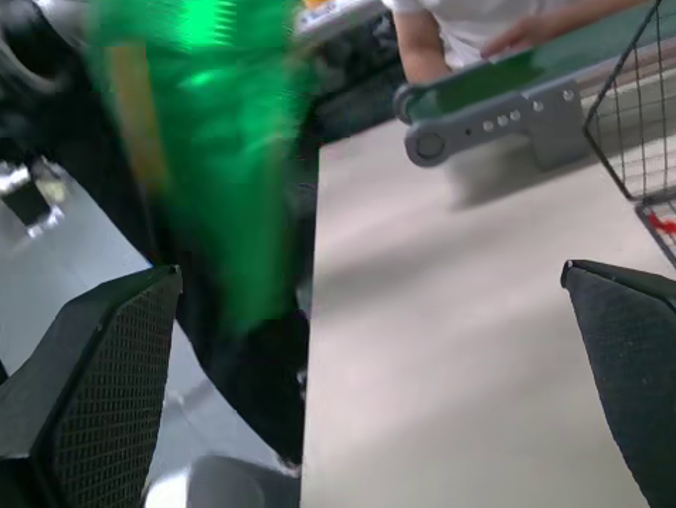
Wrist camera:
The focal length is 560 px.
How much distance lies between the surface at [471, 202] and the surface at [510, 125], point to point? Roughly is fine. Approx. 7 centimetres.
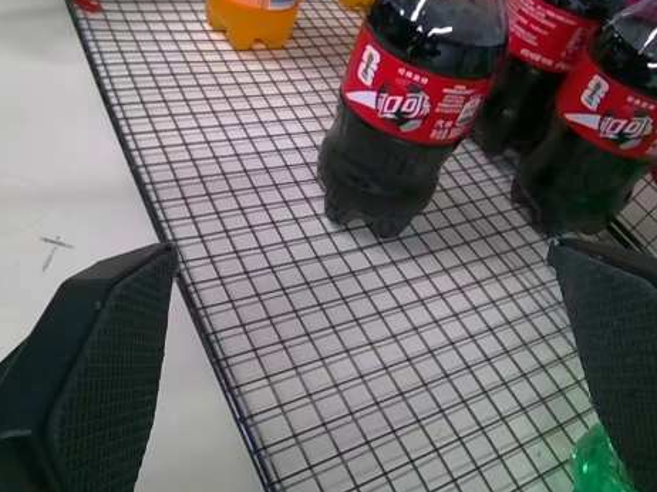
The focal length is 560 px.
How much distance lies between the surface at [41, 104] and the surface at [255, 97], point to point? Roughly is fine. Approx. 12 centimetres.
